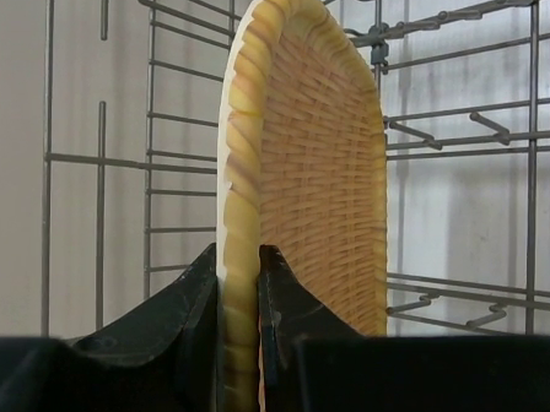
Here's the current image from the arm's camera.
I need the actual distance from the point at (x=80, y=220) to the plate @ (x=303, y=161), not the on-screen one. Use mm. 189
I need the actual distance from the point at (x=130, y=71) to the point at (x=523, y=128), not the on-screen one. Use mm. 273
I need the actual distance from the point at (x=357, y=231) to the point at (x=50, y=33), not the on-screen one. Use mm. 216
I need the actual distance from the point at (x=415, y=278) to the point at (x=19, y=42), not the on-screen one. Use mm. 332
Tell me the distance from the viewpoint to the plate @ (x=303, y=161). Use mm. 191
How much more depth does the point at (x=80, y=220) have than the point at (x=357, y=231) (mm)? 79
